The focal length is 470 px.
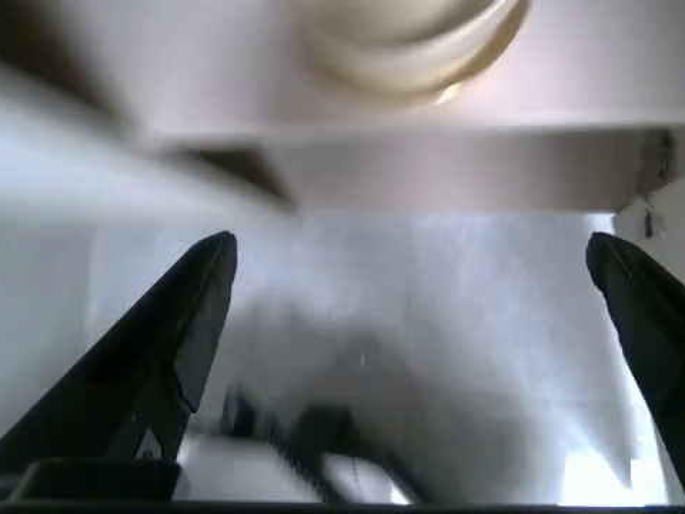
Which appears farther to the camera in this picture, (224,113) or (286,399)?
(286,399)

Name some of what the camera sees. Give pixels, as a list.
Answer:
- bowl (408, 33)

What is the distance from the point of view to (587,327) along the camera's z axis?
0.63m

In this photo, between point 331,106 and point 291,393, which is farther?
point 291,393

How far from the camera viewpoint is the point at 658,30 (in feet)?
0.92

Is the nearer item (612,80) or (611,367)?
(612,80)

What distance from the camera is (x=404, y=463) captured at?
27.36 inches

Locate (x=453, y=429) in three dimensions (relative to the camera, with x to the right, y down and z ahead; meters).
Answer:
(0.165, 0.255, 0.680)

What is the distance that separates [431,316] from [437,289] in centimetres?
4.2

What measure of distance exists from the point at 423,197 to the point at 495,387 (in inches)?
11.69

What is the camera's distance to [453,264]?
68.3 centimetres

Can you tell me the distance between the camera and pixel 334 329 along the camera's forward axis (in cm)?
73.4

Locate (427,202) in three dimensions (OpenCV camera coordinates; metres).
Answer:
(0.114, -0.073, 0.617)

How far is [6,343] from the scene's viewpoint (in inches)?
28.55

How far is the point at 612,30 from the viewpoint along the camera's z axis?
0.29 metres

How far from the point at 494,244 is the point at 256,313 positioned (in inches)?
15.38

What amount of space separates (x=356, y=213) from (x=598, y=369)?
416 mm

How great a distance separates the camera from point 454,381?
681 mm
